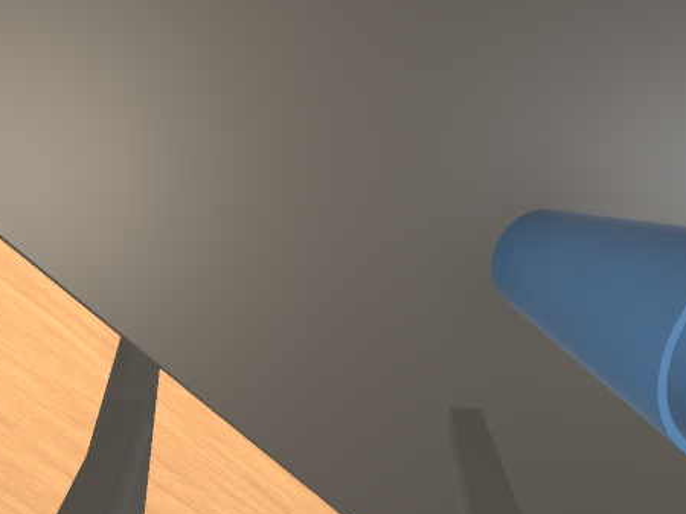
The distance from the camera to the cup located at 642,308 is 165 mm.
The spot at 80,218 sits 203 mm from the camera.
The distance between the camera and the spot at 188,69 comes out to 199 mm.
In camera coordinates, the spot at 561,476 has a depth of 306 mm.
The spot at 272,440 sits 251 mm from the camera.
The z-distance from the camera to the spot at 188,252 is 217 mm.
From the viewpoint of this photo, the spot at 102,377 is 1172 mm away.
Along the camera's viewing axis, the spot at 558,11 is 233 mm out.
